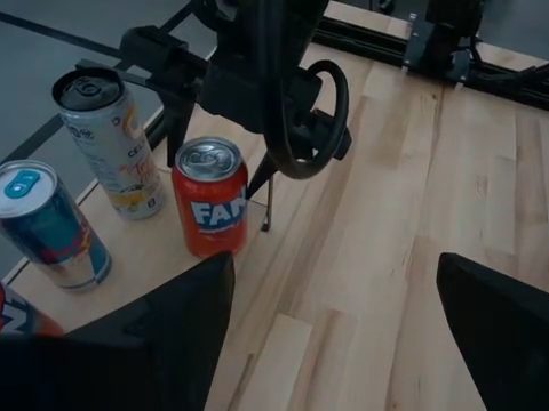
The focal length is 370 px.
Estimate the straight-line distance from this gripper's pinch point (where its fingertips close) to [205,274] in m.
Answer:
0.04

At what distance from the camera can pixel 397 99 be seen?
2.116 feet

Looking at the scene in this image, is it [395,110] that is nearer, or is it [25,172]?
[25,172]

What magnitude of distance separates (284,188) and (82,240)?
26.4 cm

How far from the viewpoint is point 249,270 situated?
44.5cm

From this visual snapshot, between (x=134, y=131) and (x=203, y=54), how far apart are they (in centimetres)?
200.6

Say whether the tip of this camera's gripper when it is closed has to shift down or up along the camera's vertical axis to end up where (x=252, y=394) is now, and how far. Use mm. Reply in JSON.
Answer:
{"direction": "down", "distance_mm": 167}

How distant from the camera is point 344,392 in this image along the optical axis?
36.8 centimetres

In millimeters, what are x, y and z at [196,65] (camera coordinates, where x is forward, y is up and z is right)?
(287, 106, -58)

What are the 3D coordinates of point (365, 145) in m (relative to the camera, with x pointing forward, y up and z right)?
(0.574, 0.095, 0.144)

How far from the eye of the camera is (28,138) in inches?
67.18

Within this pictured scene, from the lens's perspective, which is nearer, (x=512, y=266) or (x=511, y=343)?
(x=511, y=343)

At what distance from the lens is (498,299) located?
0.08m

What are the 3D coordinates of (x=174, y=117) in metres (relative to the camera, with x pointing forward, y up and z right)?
(0.303, 0.070, -0.078)

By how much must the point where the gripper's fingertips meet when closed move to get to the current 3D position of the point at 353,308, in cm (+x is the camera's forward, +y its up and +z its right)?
(31.1, -9.9, 7.0)

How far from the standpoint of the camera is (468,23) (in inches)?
23.75

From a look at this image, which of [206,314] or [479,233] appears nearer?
[206,314]

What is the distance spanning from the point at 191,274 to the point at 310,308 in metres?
0.35

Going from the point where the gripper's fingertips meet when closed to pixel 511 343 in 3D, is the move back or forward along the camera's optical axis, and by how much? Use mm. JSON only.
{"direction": "back", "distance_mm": 36}

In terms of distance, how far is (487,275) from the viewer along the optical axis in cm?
8.4

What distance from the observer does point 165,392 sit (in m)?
0.06

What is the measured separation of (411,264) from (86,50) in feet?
7.34

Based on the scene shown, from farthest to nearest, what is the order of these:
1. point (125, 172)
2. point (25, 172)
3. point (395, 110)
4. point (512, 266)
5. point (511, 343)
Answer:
1. point (395, 110)
2. point (512, 266)
3. point (125, 172)
4. point (25, 172)
5. point (511, 343)

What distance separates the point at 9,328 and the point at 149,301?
255mm

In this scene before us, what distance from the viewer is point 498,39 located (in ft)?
7.90

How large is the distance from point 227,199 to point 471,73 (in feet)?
1.94

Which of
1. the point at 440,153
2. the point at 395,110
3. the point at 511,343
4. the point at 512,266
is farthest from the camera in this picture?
the point at 395,110
